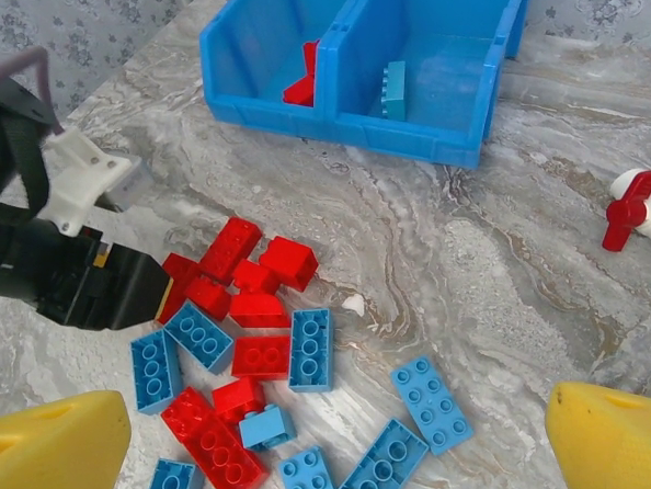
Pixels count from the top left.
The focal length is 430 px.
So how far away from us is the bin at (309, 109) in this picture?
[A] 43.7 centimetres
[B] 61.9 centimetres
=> A
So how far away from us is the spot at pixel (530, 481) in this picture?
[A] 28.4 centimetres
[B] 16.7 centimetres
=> A
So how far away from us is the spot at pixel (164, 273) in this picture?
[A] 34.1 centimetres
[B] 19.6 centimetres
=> A
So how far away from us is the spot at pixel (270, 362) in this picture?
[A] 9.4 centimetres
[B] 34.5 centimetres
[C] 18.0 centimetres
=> B
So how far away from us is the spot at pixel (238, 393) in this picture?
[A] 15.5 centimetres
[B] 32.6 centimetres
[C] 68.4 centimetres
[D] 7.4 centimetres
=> B
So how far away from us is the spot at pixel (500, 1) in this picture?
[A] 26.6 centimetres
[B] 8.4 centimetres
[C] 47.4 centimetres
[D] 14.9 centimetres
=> C
